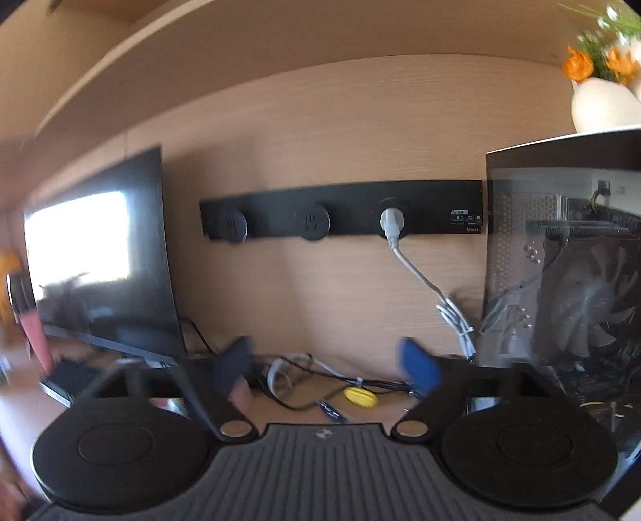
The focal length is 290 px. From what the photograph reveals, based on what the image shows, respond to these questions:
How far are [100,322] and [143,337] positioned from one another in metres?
0.175

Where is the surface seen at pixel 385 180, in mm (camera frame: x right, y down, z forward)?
(98, -148, 455)

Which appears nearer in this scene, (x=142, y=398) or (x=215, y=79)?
(x=142, y=398)

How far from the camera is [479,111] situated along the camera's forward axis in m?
0.378

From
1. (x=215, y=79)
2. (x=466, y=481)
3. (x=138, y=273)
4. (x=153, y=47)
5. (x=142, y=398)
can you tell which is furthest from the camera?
(x=138, y=273)

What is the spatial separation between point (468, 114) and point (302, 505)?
509 millimetres

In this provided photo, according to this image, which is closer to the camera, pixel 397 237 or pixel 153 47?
pixel 153 47

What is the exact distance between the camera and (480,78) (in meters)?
0.357

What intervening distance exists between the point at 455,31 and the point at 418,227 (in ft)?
0.999

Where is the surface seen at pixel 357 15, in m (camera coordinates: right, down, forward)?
(0.041, -0.303, 0.255)

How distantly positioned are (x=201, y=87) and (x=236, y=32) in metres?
0.209

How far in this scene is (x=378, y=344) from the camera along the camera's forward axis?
1.807 ft

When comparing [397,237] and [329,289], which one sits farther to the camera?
[329,289]

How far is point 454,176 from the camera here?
0.422m

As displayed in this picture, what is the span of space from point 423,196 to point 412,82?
19.1cm

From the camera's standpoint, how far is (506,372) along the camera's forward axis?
7.7 centimetres

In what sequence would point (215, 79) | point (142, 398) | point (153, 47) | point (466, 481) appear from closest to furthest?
point (466, 481), point (142, 398), point (153, 47), point (215, 79)

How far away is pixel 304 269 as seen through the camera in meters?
0.549

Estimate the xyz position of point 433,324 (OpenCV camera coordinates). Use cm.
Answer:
(19.8, 9.0, 51.0)

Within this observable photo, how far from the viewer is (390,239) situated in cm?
42.5

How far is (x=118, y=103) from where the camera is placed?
36.4 centimetres

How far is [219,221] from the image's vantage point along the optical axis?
532 mm

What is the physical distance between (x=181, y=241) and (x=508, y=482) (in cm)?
67.0
